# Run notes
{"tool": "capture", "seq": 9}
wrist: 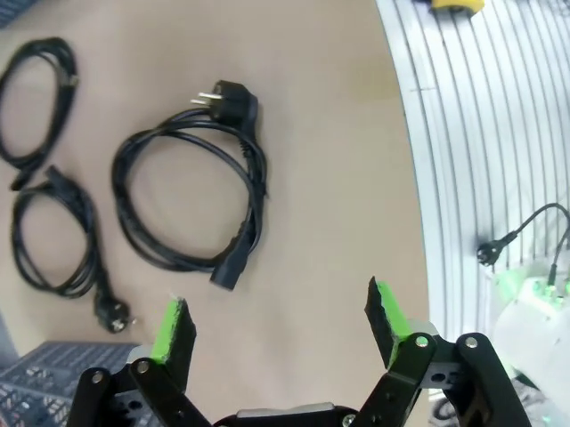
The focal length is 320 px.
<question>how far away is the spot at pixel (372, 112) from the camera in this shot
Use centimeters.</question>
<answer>27.6cm</answer>
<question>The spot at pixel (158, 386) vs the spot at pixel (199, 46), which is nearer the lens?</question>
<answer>the spot at pixel (158, 386)</answer>
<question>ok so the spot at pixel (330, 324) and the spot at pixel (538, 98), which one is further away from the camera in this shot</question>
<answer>the spot at pixel (538, 98)</answer>
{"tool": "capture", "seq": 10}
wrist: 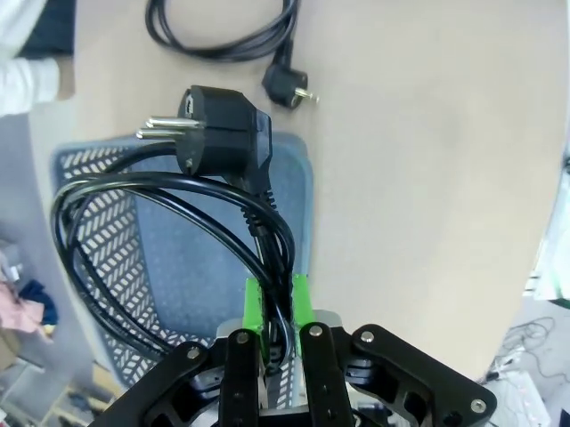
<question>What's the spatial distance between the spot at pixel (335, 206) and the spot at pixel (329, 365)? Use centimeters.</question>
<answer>26.3cm</answer>
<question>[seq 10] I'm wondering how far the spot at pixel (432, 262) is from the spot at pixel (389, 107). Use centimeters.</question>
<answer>18.8cm</answer>
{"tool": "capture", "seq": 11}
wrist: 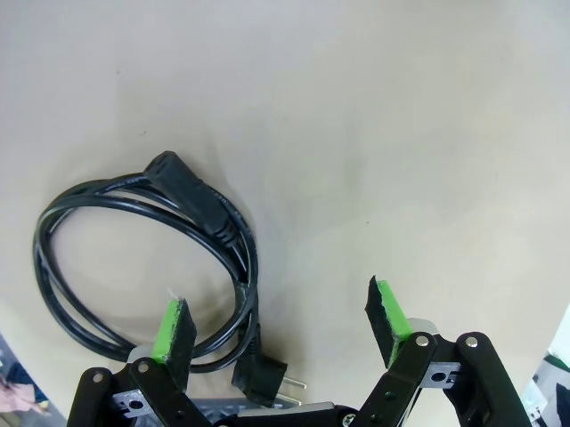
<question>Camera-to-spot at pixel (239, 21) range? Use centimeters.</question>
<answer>14.0cm</answer>
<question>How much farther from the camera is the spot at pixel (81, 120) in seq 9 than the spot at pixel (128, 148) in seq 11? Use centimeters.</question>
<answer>13.0cm</answer>
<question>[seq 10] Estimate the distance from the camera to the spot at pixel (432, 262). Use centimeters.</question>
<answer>35.6cm</answer>
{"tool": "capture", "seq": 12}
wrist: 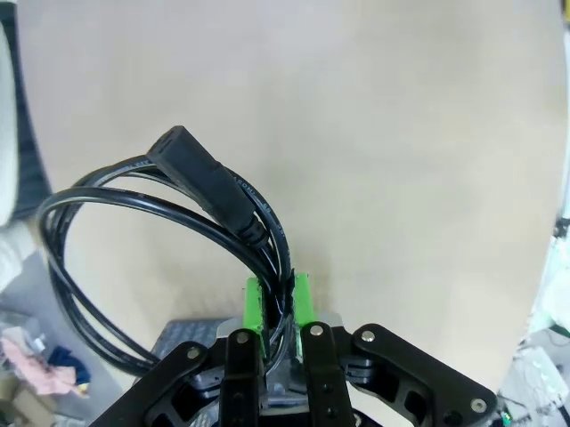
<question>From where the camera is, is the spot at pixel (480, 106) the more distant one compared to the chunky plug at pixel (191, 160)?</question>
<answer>yes</answer>
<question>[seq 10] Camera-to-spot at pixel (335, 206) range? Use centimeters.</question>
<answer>34.3cm</answer>
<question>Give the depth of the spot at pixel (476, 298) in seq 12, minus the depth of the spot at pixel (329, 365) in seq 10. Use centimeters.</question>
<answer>26.5cm</answer>
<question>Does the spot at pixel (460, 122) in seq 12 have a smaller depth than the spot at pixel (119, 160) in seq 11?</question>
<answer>no</answer>
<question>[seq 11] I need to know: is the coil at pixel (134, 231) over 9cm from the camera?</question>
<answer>yes</answer>
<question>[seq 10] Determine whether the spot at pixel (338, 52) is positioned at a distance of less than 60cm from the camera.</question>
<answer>yes</answer>
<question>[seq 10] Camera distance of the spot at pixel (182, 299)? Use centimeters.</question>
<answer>41.2cm</answer>
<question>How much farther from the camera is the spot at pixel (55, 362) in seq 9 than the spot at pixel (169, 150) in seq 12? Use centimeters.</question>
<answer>18.3cm</answer>
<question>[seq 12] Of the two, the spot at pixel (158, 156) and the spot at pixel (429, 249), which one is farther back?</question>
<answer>the spot at pixel (429, 249)</answer>
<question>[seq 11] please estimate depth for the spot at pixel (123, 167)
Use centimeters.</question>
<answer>16.6cm</answer>
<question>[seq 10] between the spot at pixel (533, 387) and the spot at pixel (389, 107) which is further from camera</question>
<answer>the spot at pixel (533, 387)</answer>
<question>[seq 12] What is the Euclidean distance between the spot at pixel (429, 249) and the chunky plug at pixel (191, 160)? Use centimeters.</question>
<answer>29.5cm</answer>
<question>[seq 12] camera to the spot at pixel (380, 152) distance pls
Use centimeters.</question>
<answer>28.3cm</answer>
